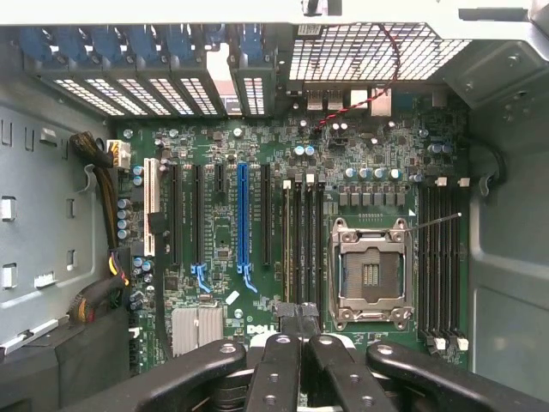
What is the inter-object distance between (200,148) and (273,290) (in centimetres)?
14.6

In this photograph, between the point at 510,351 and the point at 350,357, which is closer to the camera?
the point at 350,357

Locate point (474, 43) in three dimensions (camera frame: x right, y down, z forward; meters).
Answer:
(0.126, -0.104, 0.209)

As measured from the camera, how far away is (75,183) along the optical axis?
0.255 metres

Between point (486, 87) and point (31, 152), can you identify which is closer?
point (31, 152)

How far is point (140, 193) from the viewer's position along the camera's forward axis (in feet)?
0.994

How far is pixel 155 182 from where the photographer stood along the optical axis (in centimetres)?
29.8

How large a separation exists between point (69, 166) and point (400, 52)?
0.812 ft

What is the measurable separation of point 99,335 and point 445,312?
0.290 metres

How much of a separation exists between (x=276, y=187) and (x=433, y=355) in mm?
202

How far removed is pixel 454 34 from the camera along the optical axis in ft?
0.573

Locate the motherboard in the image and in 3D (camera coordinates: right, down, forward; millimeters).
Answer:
[257,222], at (-14, 11, 309)

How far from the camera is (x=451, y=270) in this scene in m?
0.309

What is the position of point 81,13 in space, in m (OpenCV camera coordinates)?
(-0.091, -0.093, 0.157)

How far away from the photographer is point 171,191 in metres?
0.299

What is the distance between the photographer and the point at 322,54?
0.227 m

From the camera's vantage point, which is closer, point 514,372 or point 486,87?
point 486,87

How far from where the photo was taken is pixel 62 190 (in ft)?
0.787
